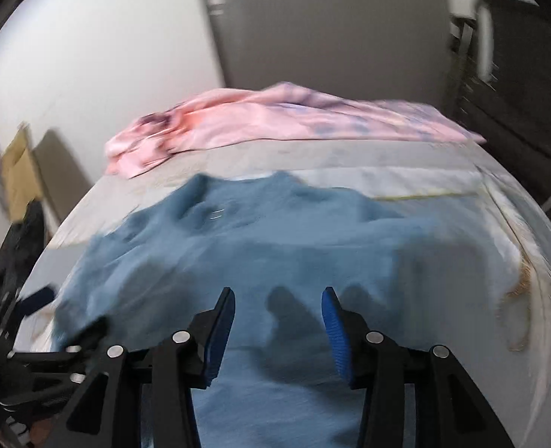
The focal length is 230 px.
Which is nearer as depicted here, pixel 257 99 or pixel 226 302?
pixel 226 302

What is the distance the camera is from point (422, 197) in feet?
0.793

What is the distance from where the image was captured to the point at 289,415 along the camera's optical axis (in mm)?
105

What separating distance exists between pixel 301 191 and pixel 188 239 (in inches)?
5.12

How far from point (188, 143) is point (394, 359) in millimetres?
530

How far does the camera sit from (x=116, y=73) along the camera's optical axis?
0.525 meters

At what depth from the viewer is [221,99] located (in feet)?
1.572

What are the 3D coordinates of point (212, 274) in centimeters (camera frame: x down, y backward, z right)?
(3.8, -16.7, -4.7)

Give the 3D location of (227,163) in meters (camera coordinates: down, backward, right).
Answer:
(-0.107, -0.397, -0.086)

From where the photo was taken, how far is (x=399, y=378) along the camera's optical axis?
1.99 inches

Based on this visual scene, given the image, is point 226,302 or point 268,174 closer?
point 226,302

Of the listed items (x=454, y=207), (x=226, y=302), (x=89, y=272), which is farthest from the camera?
(x=454, y=207)

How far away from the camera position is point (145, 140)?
1.520 feet

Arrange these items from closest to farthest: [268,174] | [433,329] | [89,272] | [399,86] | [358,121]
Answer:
1. [433,329]
2. [89,272]
3. [268,174]
4. [358,121]
5. [399,86]

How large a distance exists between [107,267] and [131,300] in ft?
0.235

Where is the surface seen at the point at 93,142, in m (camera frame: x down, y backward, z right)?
(-0.352, -0.702, -0.761)

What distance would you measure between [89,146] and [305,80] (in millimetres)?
897

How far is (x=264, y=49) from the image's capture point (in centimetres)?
54.2

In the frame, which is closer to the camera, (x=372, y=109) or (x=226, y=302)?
(x=226, y=302)

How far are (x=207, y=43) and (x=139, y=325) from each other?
712 millimetres

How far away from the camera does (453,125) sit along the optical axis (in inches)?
14.63

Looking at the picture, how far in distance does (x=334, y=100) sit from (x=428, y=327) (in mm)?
455

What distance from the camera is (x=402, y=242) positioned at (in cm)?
16.6
